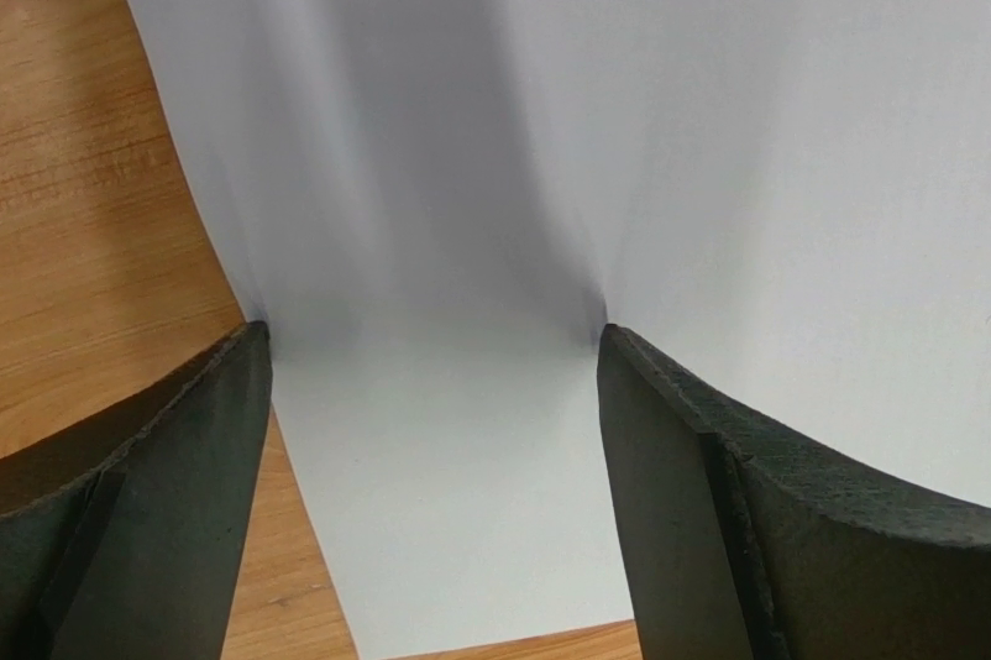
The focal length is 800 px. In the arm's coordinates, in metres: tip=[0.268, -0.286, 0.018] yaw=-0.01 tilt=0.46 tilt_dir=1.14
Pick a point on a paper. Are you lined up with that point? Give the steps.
Paper: at (727, 71)
Where the gripper would land: (425, 322)
Offset right in the image ~ 0.055 m
Offset up in the image ~ 0.049 m
Image right, in the arm's axes = (cos(yaw), sin(yaw)) = (cos(-0.01), sin(-0.01)) = (1.000, -0.010)
Image up, in the arm's axes = (-sin(yaw), cos(yaw)) = (0.010, 1.000)
Move = offset right * image right + offset up * image up = 0.055 * (1.000, -0.010) + 0.049 * (0.010, 1.000) = (0.055, 0.048) m
Target = tip + move = (0.268, -0.286) + (0.055, 0.048) = (0.323, -0.238) m
Length of the move = sqrt(0.055**2 + 0.048**2) = 0.073 m
Lined up (within 0.02 m)? 0.073 >= 0.02, so no
